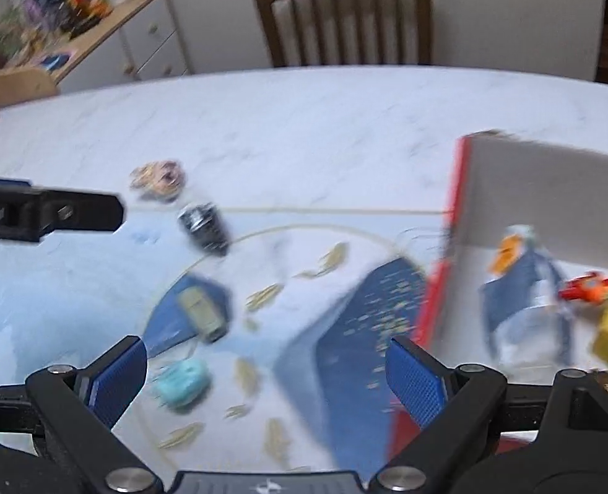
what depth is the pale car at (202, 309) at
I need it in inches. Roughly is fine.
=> 14 in
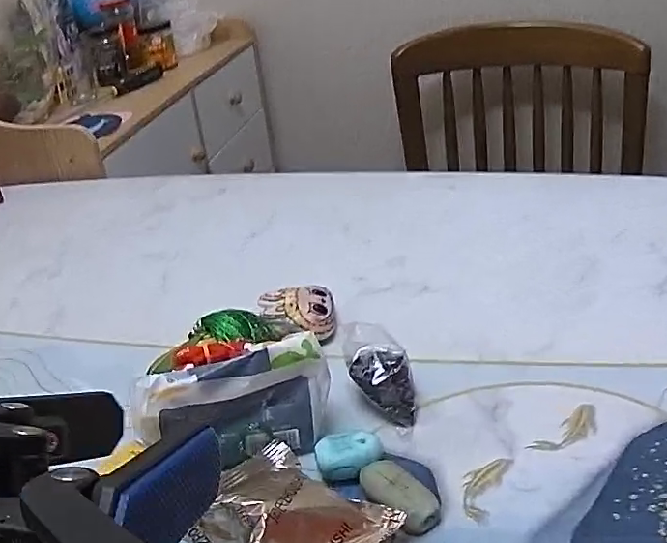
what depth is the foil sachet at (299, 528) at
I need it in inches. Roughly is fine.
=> 13 in
